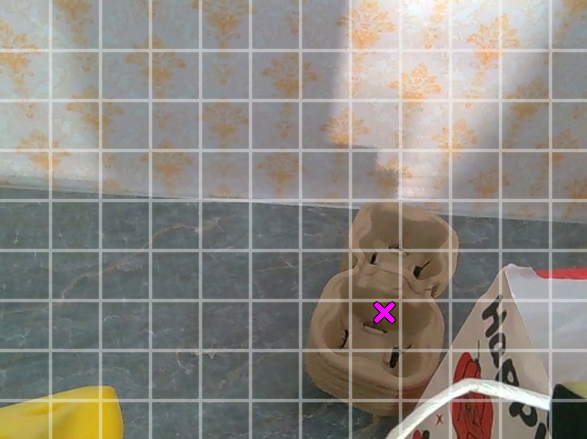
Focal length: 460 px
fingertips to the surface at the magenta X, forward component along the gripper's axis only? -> 276 millimeters
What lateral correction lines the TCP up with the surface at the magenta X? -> Right by 48 millimeters
